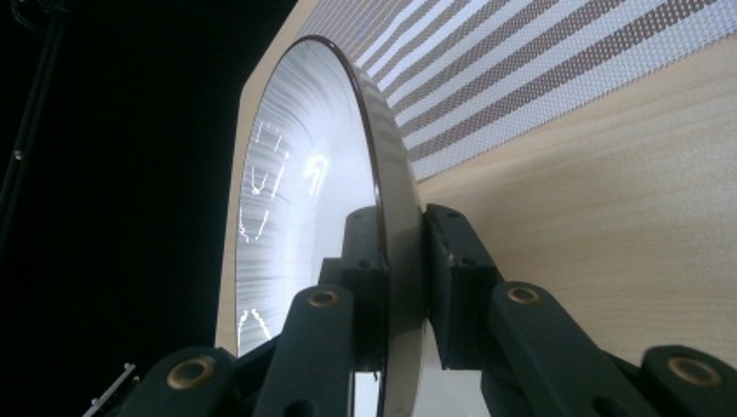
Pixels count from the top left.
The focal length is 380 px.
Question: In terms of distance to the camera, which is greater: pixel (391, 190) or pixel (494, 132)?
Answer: pixel (494, 132)

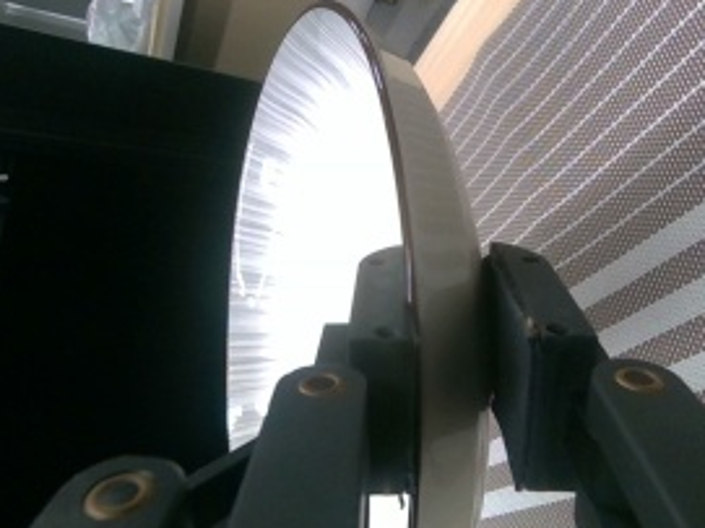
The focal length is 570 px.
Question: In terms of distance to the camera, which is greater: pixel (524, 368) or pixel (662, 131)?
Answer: pixel (662, 131)

